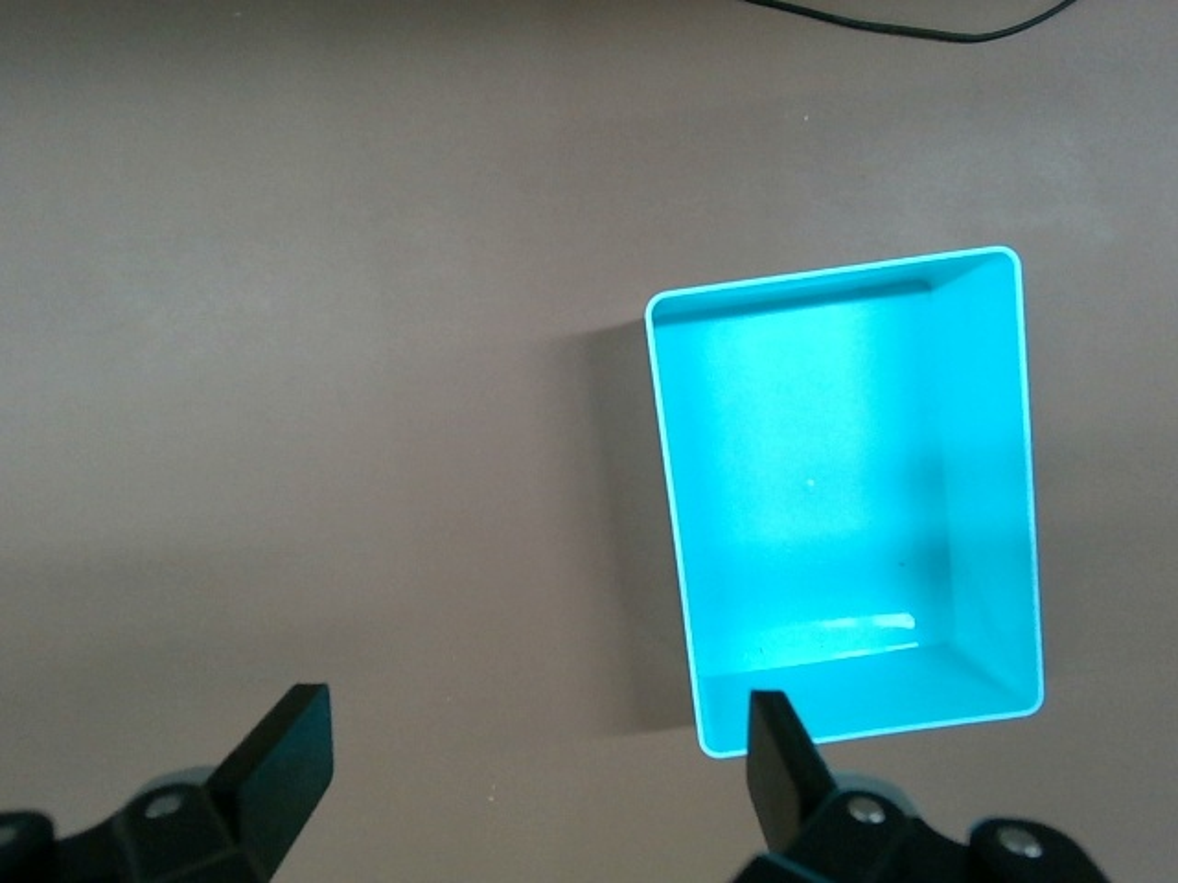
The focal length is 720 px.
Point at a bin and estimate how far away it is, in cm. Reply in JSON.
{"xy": [840, 499], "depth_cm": 58.0}
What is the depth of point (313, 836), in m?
0.610
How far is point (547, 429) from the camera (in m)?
0.571
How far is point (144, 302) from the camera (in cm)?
55.6
